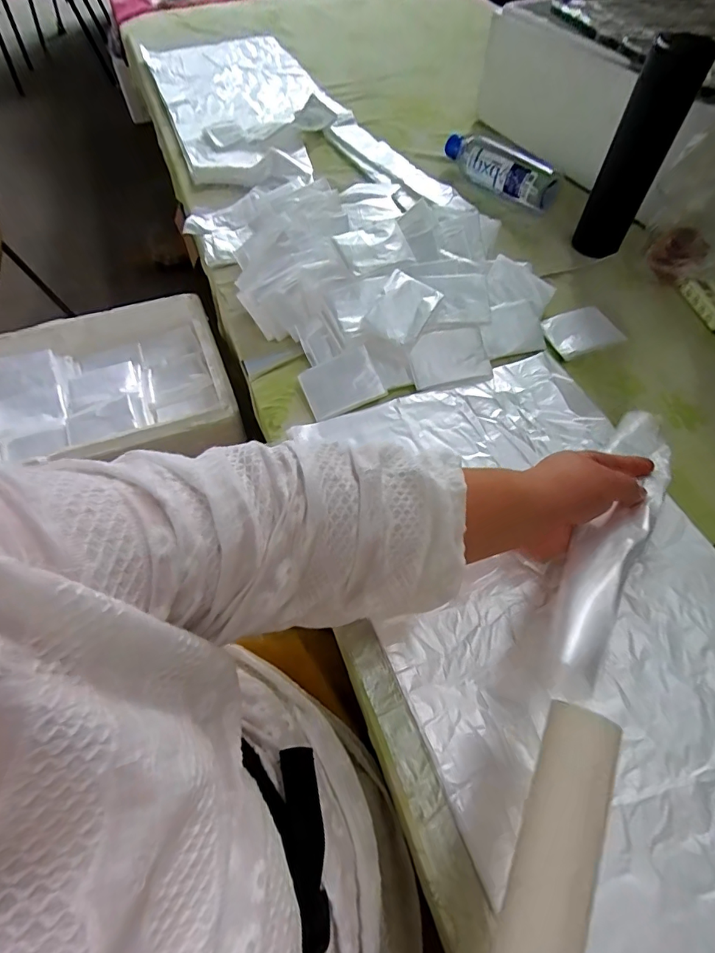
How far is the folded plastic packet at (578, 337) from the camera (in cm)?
55.4
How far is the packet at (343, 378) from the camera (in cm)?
51.2
